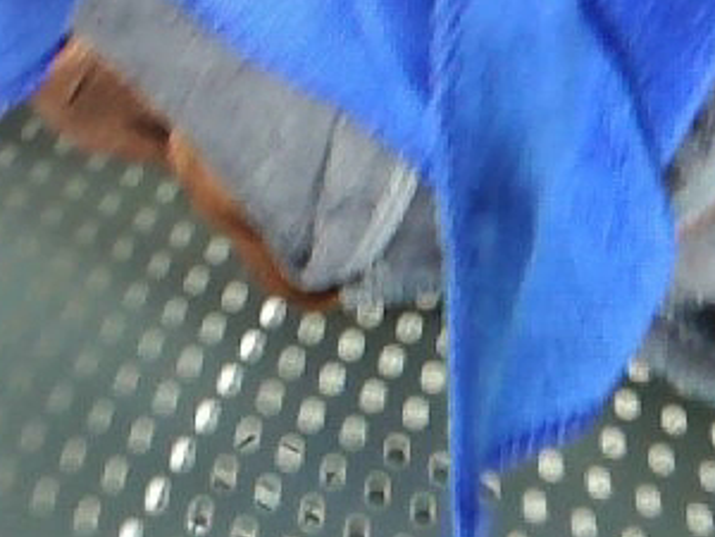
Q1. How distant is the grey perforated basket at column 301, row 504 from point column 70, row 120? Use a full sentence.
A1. Point column 70, row 120 and the grey perforated basket at column 301, row 504 sit about 0.121 metres from each other.

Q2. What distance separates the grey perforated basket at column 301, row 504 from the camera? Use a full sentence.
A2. Along the camera's viewing axis, the grey perforated basket at column 301, row 504 is 0.255 metres out.

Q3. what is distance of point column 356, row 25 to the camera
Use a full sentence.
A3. The camera sees point column 356, row 25 at a depth of 0.225 metres.

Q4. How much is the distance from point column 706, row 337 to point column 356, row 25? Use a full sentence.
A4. Point column 706, row 337 and point column 356, row 25 are 0.094 metres apart.

